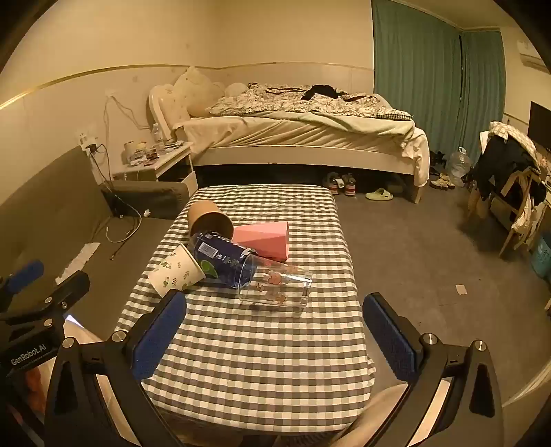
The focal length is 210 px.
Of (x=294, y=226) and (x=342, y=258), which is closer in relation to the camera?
(x=342, y=258)

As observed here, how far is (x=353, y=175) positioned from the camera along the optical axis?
5.333ft

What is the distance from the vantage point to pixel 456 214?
1354mm

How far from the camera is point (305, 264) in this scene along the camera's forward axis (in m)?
0.371

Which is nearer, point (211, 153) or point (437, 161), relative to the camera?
point (211, 153)

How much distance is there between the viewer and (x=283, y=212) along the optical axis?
50.3 cm

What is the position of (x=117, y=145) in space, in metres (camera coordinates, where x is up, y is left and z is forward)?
(0.562, 1.025, 1.016)

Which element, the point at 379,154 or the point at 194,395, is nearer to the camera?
the point at 194,395

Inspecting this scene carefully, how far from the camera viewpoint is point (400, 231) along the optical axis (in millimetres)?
1217

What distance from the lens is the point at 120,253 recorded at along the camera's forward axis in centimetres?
68.3

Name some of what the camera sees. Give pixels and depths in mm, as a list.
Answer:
- white leaf-print paper cup (177, 270): 297 mm
- dark blue cup (224, 260): 305 mm
- pink box (263, 239): 352 mm
- checked table (262, 361): 238 mm
- brown paper cup (208, 218): 376 mm

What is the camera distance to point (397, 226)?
1257 millimetres

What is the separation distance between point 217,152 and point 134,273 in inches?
43.26

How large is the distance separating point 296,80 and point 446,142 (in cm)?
243.8

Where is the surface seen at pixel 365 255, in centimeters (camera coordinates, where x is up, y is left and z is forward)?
(-13.0, -49.4, 107.6)

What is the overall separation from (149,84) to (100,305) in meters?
1.582

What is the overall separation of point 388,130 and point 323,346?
56.01 inches

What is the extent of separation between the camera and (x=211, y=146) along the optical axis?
4.668ft
